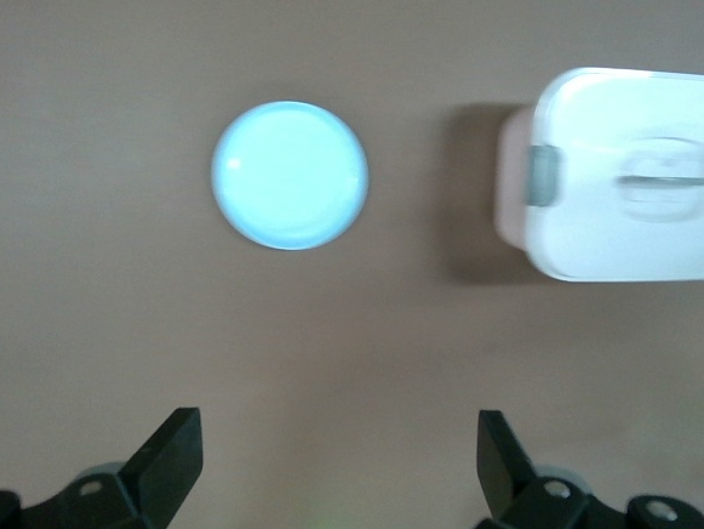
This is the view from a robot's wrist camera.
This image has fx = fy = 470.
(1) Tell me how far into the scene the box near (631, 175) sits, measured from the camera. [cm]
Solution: Its depth is about 52.2 cm.
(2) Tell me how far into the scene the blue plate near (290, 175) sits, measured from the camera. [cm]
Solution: Its depth is about 60.9 cm.
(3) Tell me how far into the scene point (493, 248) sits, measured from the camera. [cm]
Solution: Its depth is about 67.6 cm.
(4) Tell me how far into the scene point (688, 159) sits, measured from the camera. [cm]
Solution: Its depth is about 53.3 cm.
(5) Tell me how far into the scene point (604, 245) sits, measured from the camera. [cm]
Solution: Its depth is about 53.3 cm.
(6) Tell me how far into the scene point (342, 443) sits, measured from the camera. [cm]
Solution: Its depth is about 69.5 cm.
